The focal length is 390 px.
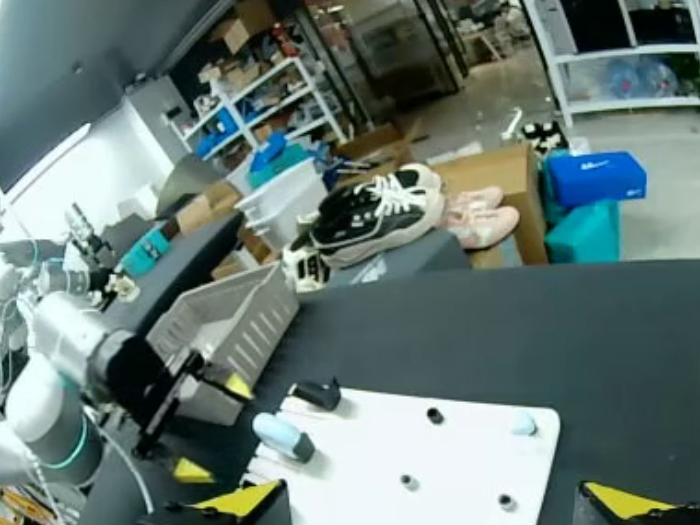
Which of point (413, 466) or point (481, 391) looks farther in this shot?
point (481, 391)

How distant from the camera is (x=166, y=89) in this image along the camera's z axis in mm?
4803

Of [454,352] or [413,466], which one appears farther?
[454,352]

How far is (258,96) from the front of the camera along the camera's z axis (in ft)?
12.93

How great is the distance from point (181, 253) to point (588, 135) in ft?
8.51

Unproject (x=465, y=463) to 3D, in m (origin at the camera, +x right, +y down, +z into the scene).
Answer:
(0.081, 0.147, 0.248)

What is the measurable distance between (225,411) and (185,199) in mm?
3773

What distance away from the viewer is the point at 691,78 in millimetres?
1765

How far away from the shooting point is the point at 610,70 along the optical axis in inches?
86.18

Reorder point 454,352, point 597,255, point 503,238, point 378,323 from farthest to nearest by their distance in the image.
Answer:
point 597,255
point 503,238
point 378,323
point 454,352

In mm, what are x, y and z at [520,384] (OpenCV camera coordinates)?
(139, 98, 284)

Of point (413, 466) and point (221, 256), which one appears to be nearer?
point (413, 466)

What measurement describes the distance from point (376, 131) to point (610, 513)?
115.45 inches

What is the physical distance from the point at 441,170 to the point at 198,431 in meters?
1.23

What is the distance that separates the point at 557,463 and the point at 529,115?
135.49 inches

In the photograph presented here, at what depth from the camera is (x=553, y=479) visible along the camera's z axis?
0.20m

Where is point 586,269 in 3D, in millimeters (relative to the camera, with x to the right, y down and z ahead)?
(239, -1, 345)

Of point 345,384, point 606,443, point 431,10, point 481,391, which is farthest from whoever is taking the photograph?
point 431,10

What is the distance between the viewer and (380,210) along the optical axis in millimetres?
823

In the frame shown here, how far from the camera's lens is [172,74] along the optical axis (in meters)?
4.74

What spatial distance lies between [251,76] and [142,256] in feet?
8.10

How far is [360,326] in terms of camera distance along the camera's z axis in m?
0.47

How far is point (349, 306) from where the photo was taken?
1.719 ft
